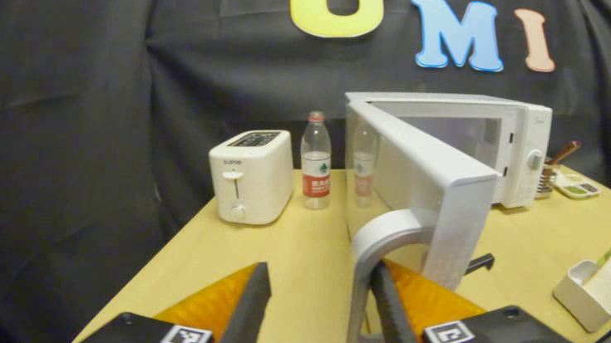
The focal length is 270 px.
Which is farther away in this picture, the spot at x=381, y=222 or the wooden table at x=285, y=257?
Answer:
The farther one is the wooden table at x=285, y=257.
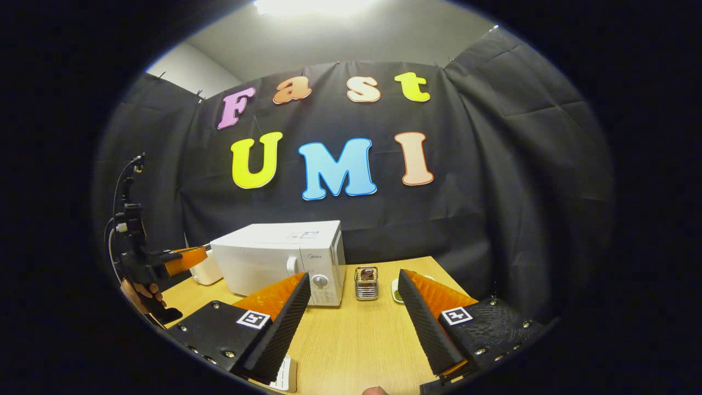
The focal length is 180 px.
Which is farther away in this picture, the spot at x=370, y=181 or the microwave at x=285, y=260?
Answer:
The farther one is the spot at x=370, y=181.
